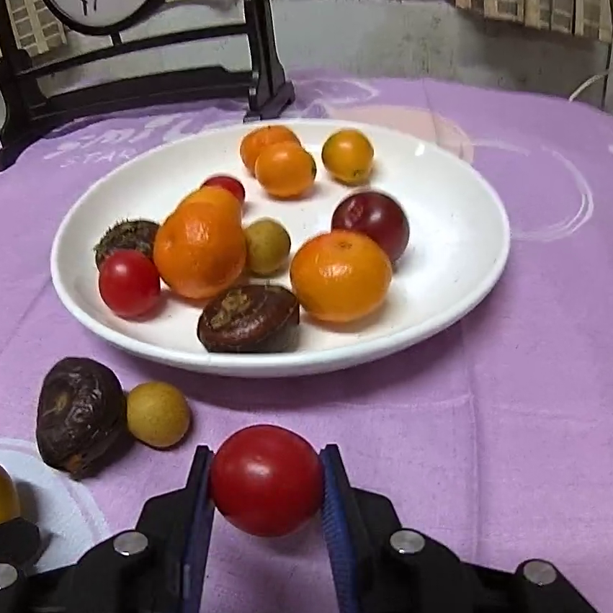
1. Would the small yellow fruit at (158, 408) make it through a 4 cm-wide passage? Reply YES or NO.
YES.
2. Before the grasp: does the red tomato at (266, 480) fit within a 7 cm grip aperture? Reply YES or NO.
YES.
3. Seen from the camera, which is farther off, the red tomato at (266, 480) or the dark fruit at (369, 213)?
The dark fruit.
